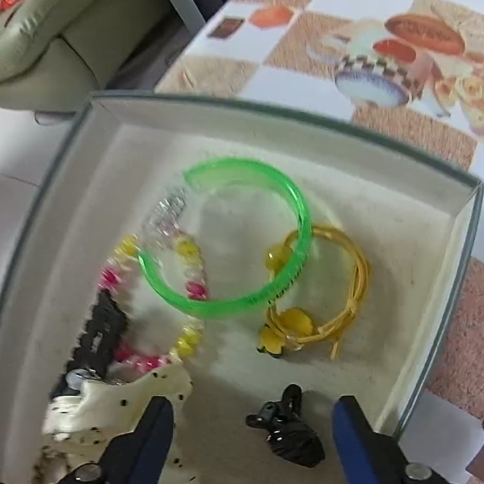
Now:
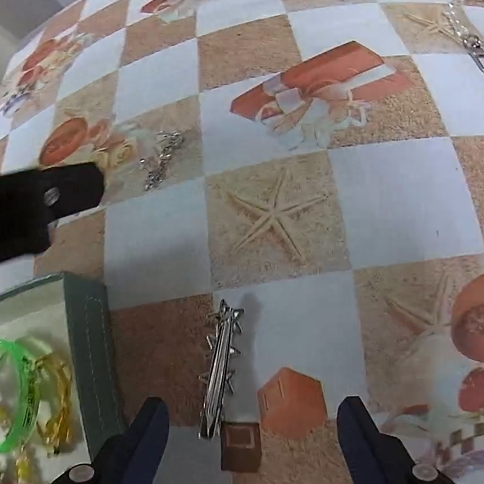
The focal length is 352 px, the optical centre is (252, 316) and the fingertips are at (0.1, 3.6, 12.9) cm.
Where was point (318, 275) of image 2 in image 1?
out of view
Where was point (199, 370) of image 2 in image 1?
out of view
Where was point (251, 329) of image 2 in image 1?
out of view
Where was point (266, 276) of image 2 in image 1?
out of view
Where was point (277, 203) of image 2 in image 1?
out of view
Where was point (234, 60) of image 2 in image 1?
out of view
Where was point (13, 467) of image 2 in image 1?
[171, 331]
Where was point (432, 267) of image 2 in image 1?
out of view
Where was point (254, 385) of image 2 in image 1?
out of view
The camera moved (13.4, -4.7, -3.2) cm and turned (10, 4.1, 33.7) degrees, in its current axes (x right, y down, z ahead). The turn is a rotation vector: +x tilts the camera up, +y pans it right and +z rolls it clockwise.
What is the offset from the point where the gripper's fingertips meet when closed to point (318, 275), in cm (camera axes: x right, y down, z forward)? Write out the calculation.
In image 1: out of view, so can't triangulate
Depth by eye ~ 15.6 cm
Right of the camera = (x - centre x) * depth / focal length = (318 - 252) * 15.6 / 352 = 2.9 cm
Down from the camera = (y - centre y) * depth / focal length = (275 - 316) * 15.6 / 352 = -1.8 cm
From the fingertips = (right, down, depth) - fingertips = (2.9, -1.8, 15.6) - (0.1, 3.6, 12.9) = (2.8, -5.4, 2.7) cm
Would the fingertips close on that exact spot? no
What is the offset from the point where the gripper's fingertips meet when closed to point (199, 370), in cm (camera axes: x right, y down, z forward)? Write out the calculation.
In image 1: out of view, so can't triangulate
Depth by eye ~ 16.7 cm
Right of the camera = (x - centre x) * depth / focal length = (199 - 252) * 16.7 / 352 = -2.5 cm
Down from the camera = (y - centre y) * depth / focal length = (370 - 316) * 16.7 / 352 = 2.6 cm
From the fingertips = (right, down, depth) - fingertips = (-2.5, 2.6, 16.7) - (0.1, 3.6, 12.9) = (-2.6, -1.0, 3.8) cm
Would the fingertips close on that exact spot? no
